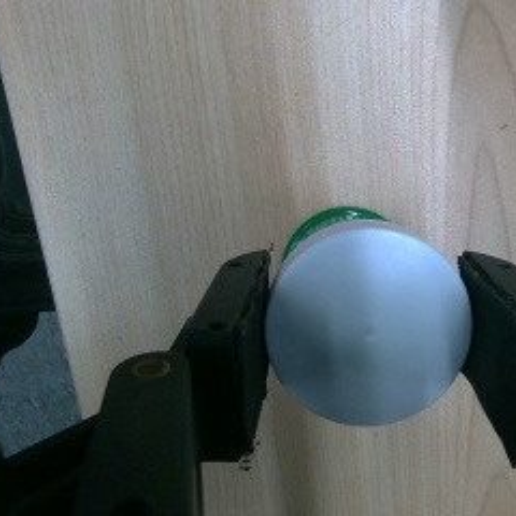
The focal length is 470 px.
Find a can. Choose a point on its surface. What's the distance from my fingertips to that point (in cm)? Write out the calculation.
Where the fingertips would meet: at (360, 284), depth ≈ 11.2 cm
Can: at (364, 327), depth ≈ 8.6 cm
Forward = object depth - fingertip depth = 8.6 - 11.2 = -2.6 cm
Right of the fingertips ≈ -0.1 cm
Down from the fingertips ≈ 0.6 cm
Distance = √(forward² + right² + down²) = √((-2.6)² + (-0.1)² + 0.6²) = 2.7 cm
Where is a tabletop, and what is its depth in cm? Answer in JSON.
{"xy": [194, 130], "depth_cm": 13.2}
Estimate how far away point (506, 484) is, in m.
0.157
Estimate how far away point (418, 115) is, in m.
0.133
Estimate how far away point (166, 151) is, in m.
0.133
